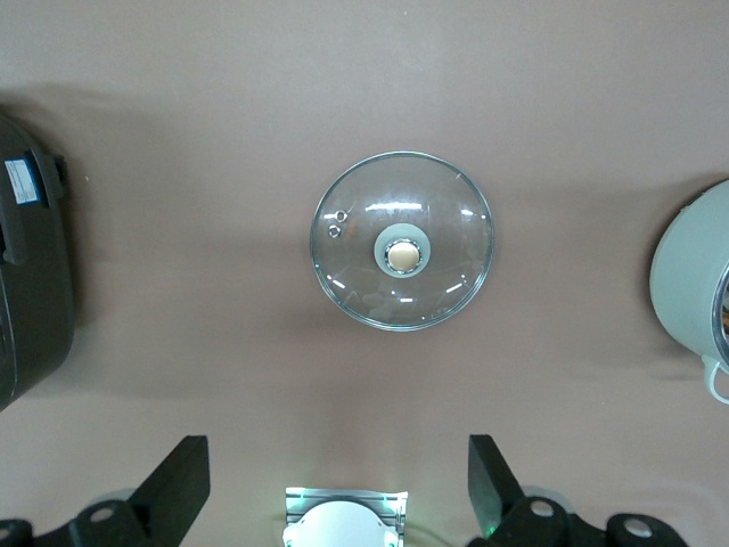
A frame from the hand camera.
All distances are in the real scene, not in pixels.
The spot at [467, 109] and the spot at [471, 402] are 408 mm apart.
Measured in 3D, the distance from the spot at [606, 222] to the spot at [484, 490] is 537 mm.
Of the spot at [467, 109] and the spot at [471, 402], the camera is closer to the spot at [467, 109].
